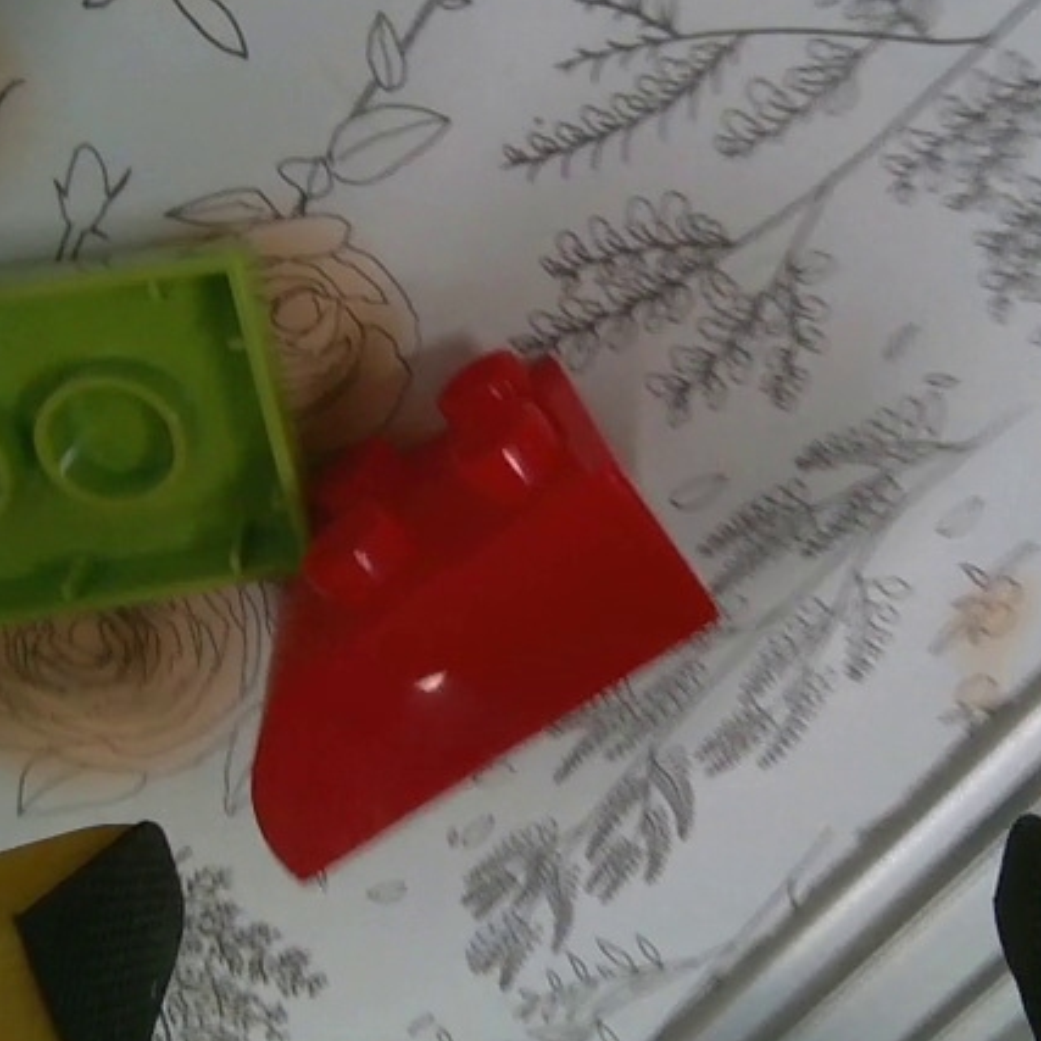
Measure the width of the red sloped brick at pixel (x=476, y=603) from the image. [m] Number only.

0.037

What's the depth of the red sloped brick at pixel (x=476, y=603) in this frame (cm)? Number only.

8.1

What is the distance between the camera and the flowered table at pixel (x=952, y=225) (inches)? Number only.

4.2

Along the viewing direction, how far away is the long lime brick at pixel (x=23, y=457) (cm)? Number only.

8.9

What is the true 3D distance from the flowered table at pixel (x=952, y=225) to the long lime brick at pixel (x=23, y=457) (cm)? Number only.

10.0

